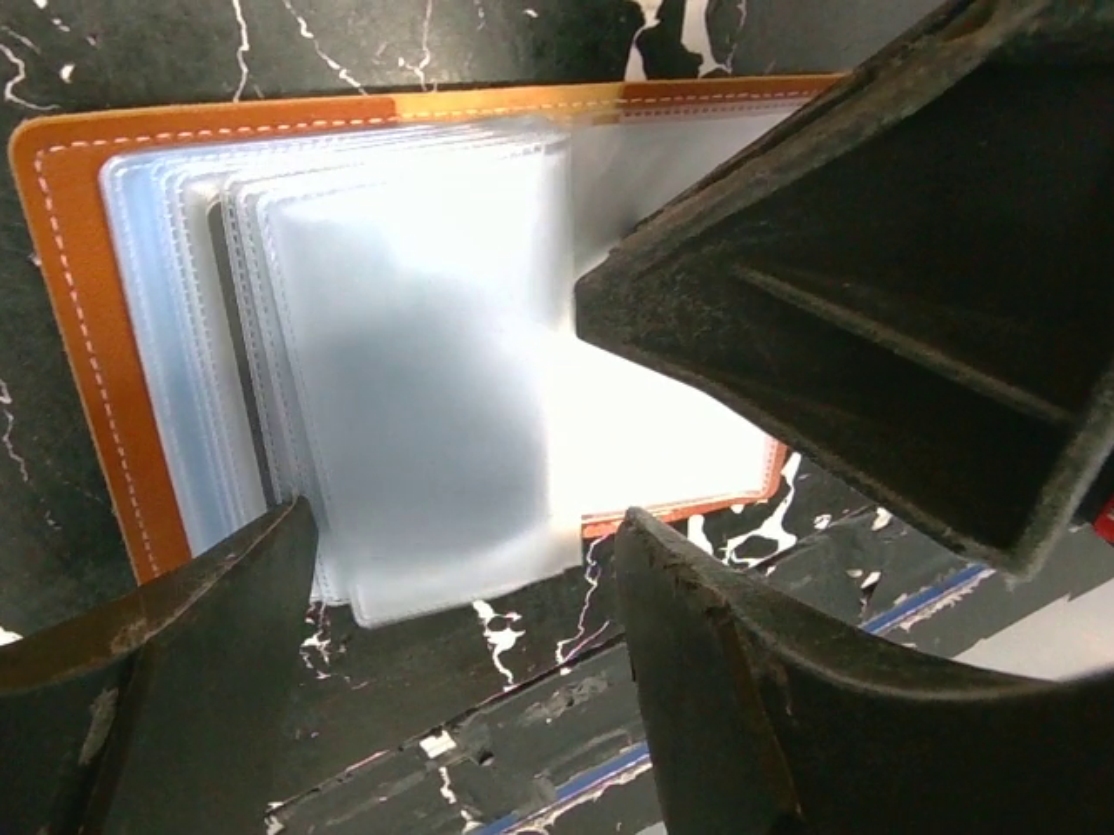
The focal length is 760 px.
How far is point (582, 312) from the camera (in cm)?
12.9
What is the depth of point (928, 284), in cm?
9.1
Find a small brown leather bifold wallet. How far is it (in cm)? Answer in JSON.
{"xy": [317, 253], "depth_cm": 12.3}
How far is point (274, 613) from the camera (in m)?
0.121
